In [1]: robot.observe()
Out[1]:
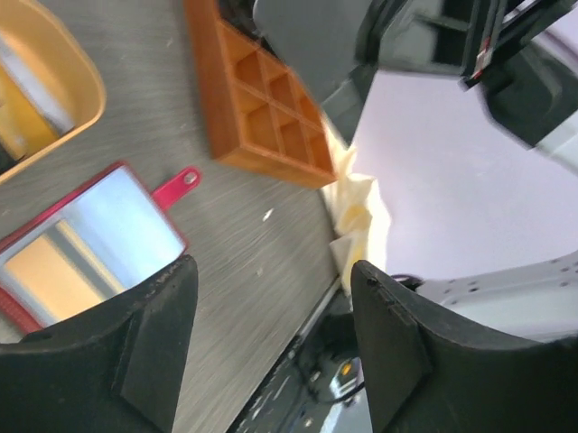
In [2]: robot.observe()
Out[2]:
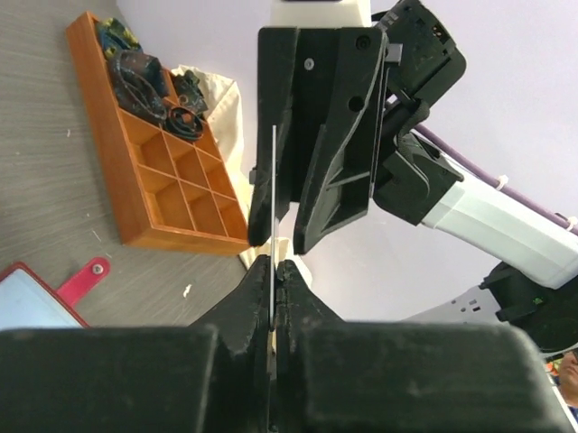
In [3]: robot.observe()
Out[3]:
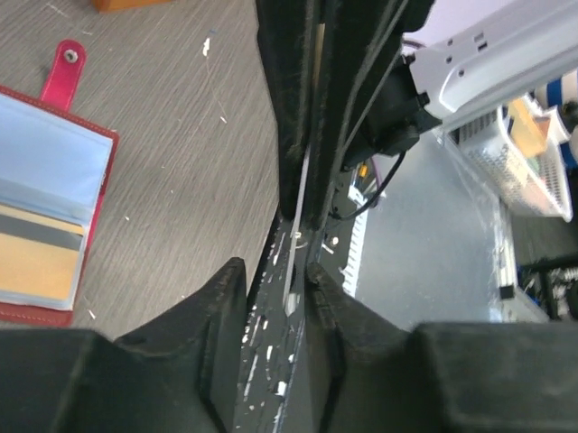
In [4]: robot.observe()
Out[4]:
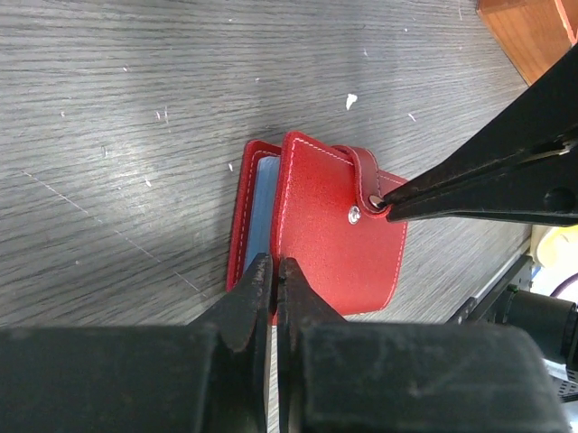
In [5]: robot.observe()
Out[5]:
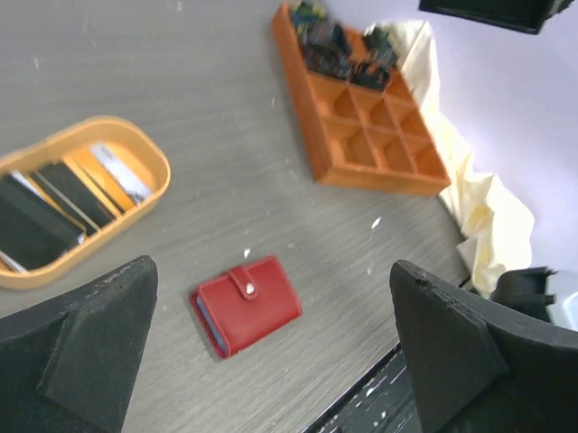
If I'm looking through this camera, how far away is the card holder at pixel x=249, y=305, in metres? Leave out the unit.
0.398

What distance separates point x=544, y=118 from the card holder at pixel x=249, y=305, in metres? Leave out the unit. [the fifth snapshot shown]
0.616

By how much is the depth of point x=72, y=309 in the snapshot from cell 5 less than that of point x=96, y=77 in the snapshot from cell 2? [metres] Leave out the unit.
0.420

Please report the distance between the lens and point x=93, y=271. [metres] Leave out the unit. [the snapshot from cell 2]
0.370

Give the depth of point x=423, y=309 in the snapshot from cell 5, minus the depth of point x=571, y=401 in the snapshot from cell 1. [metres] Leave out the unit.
0.072

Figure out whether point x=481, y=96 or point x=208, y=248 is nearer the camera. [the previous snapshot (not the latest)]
point x=208, y=248

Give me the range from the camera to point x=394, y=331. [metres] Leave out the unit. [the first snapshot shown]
0.093

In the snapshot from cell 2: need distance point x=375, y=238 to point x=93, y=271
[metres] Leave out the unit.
0.549

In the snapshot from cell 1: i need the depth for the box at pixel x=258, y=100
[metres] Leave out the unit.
0.524

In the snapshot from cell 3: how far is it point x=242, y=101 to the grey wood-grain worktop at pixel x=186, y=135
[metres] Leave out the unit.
0.098

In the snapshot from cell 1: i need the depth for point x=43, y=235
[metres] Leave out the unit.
0.263

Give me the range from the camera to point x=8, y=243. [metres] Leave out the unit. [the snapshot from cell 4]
0.102

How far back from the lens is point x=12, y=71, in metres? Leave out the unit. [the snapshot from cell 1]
0.271

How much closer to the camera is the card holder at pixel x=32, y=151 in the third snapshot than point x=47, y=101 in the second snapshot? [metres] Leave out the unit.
0.188

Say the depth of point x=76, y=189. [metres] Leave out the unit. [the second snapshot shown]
0.431

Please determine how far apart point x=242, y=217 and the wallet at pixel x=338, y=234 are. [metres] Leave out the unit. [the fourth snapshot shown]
0.043

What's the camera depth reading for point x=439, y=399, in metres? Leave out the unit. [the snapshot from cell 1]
0.068

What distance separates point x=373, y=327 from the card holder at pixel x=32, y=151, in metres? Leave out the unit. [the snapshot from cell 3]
0.278

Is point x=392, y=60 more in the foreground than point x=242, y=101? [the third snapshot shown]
Yes

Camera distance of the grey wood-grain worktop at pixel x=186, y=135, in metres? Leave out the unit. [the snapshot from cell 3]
0.374

